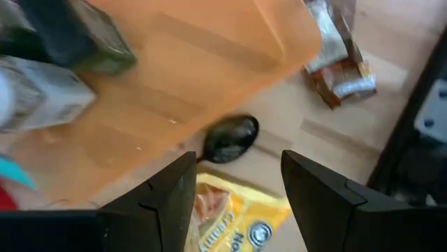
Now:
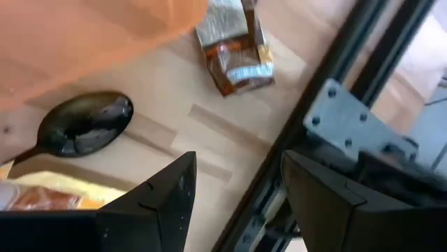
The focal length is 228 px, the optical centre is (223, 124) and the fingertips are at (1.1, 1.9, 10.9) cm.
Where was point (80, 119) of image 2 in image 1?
[224, 136]
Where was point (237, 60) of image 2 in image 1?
[340, 78]
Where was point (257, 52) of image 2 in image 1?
[358, 69]
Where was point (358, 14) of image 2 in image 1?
out of view
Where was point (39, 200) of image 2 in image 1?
[207, 192]
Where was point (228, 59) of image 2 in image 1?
[332, 79]
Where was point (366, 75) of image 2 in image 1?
out of view
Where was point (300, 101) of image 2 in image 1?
[407, 107]
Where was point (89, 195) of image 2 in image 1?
[234, 191]
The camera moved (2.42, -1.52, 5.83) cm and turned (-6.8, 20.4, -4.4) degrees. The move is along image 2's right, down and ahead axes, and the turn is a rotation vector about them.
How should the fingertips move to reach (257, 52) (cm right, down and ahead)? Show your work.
In image 1: (358, 69)
Lens distortion: small, but the parallax is too slight for a reliable depth
Depth by eye ≈ 17.6 cm
Right of the camera = (x − centre x) × depth ÷ focal length = (257 − 223) × 17.6 ÷ 228 = 2.6 cm
Down from the camera = (y − centre y) × depth ÷ focal length = (52 − 124) × 17.6 ÷ 228 = -5.6 cm
Offset = (right, down, depth) − fingertips = (2.6, -5.6, 17.6) − (1.1, 1.9, 10.9) = (1.5, -7.5, 6.7) cm
Between the fingers? no
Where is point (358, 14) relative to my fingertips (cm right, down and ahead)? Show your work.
In image 1: out of view, so can't triangulate
Depth by eye ≈ 21.6 cm
Right of the camera ≈ 13.0 cm
Down from the camera ≈ -10.6 cm
Offset = (right, down, depth) − fingertips = (13.0, -10.6, 21.6) − (1.1, 1.9, 10.9) = (11.9, -12.5, 10.7) cm
Between the fingers? no
